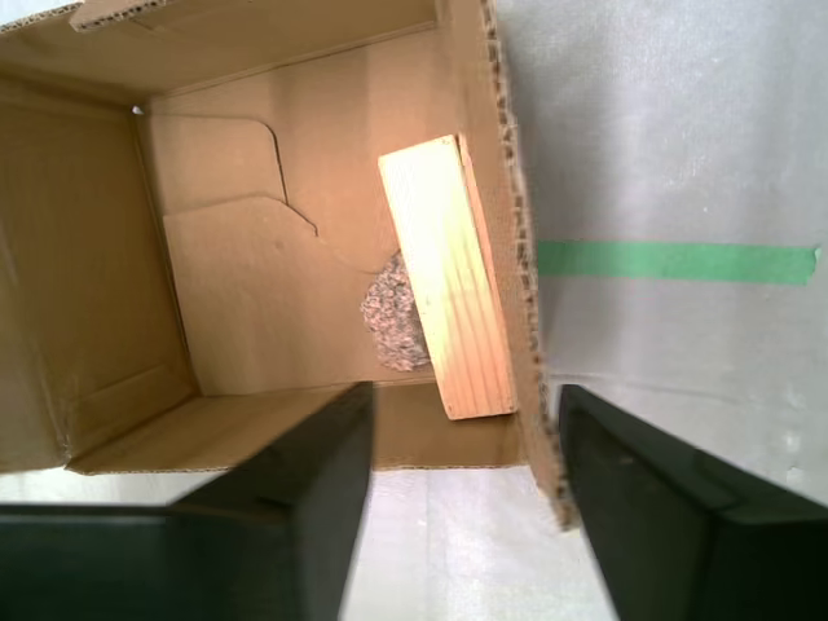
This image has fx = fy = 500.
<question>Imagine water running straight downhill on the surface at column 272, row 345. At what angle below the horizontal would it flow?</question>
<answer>3 deg</answer>
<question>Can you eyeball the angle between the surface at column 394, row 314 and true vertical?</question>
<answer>81 deg</answer>
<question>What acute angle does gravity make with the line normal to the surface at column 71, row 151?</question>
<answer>90 deg</answer>
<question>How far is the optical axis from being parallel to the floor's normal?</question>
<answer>18 deg</answer>
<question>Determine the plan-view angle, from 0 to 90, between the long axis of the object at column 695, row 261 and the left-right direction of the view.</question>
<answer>0 deg</answer>
